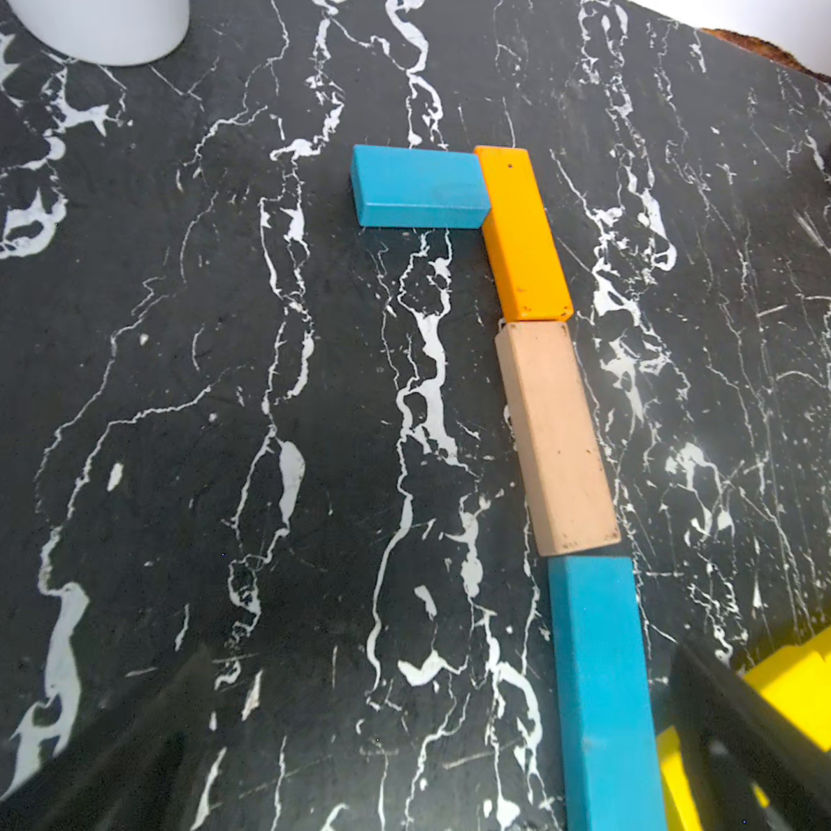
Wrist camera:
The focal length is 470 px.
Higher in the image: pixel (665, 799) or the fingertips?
the fingertips
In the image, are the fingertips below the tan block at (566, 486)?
yes
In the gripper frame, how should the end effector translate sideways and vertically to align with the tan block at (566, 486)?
right 0.048m; down 0.022m
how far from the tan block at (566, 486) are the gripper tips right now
0.101m
